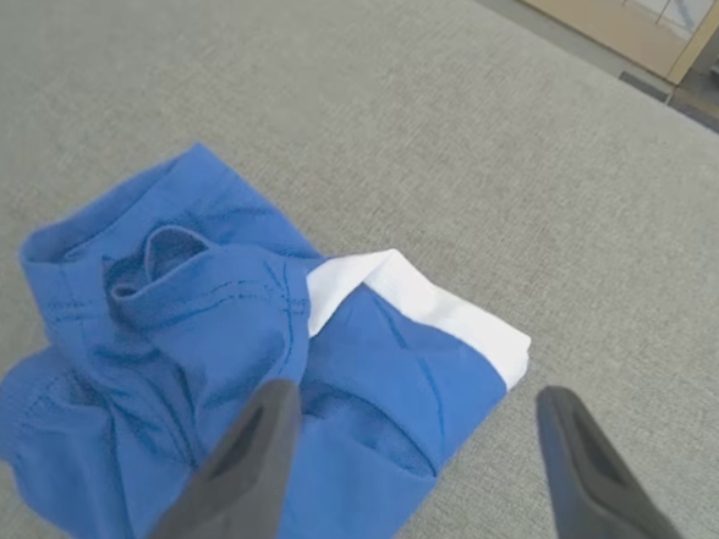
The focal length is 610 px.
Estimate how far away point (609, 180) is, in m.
0.32
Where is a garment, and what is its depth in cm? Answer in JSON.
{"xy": [196, 304], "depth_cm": 19.4}
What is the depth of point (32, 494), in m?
0.19
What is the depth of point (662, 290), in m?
0.30
